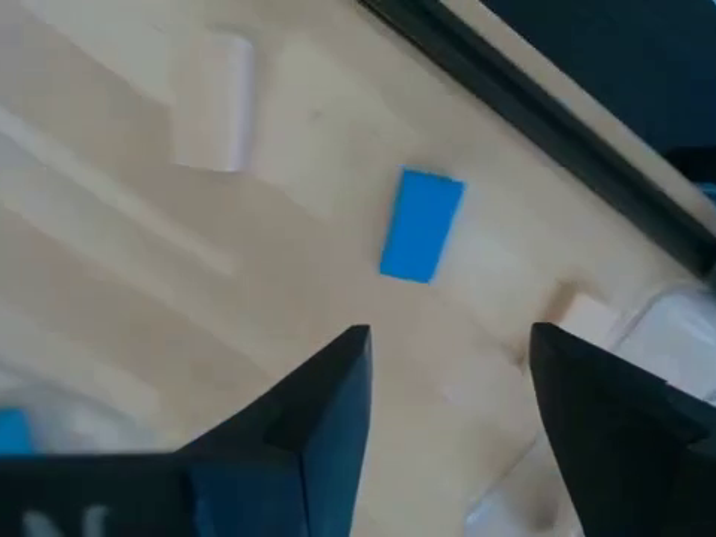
Tell me the distance from the camera to the blue block at pixel column 419, row 224. [cm] 26.2 centimetres.
Tell me the distance from the camera to the point at column 657, row 243. [cm] 27.5 centimetres.
Is distance camera to the point at column 15, row 69 smaller than 61 centimetres? Return a boolean. True
